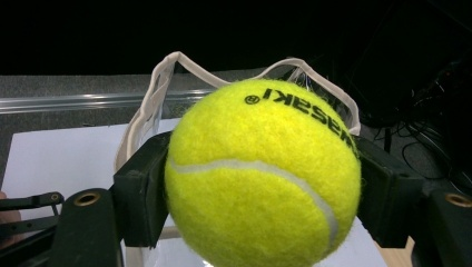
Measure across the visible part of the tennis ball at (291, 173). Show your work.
True size ≈ 5.8 cm
Opposite edges: (165, 173), (360, 173)
Size in pixels = 360 - 165 = 195 px
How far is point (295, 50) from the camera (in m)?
1.425
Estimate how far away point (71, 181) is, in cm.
33.8
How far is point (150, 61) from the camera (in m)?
1.271
